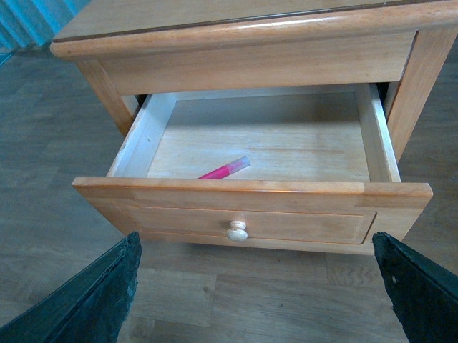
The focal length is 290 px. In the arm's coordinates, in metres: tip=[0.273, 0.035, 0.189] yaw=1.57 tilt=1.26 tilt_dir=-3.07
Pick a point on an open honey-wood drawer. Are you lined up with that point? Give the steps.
Open honey-wood drawer: pixel (250, 187)
Going straight down, the gripper lands: below the image
Gap right in the image ≈ -0.012 m
Gap up in the image ≈ 0.123 m
Image right, in the arm's axes = (cos(yaw), sin(yaw)) = (cos(1.57), sin(1.57)) = (0.001, 1.000)
Image up, in the arm's axes = (-sin(yaw), cos(yaw)) = (-1.000, 0.001)
Move = gap right × image right + gap up × image up = -0.012 × (0.001, 1.000) + 0.123 × (-1.000, 0.001) = (-0.123, -0.012) m
Goal = tip + move = (0.273, 0.035) + (-0.123, -0.012) = (0.150, 0.023) m
Distance to move = √((-0.123)² + (-0.012)²) = 0.124 m
Lined up (within 0.02 m)? 0.124 ≥ 0.02, so no
